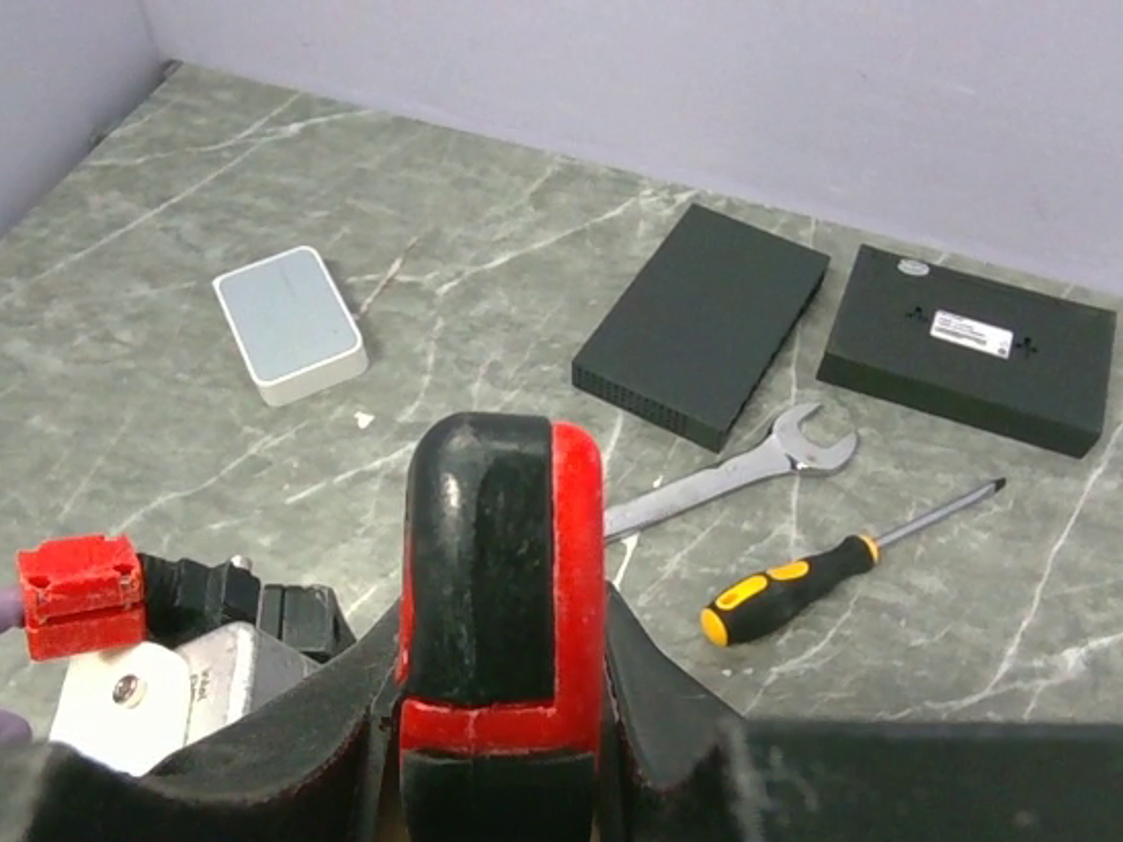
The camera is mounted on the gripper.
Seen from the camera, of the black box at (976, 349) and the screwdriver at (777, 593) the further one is the black box.
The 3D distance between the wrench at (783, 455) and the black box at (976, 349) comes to 13.7 cm.
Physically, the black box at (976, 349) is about 15.8 cm in length.
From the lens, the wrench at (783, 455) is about 51.0 cm away.
